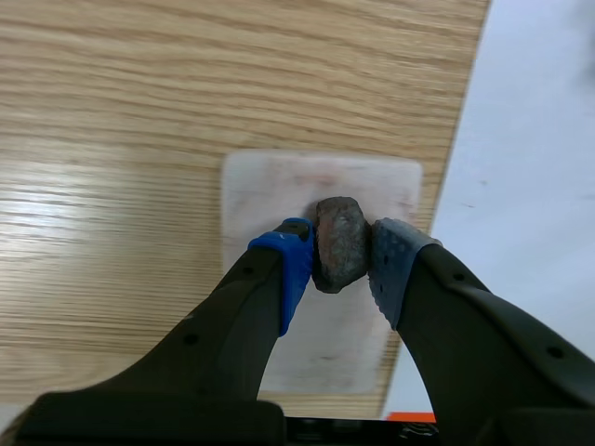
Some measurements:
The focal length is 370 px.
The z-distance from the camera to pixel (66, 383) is 6.4 inches.
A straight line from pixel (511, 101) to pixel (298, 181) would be 2.8 inches long.
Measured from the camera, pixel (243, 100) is 4.4 inches away.
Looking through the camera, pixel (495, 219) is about 5.2 inches away.
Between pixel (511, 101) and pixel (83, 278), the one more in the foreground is pixel (511, 101).
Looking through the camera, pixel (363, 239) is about 5.3 inches away.
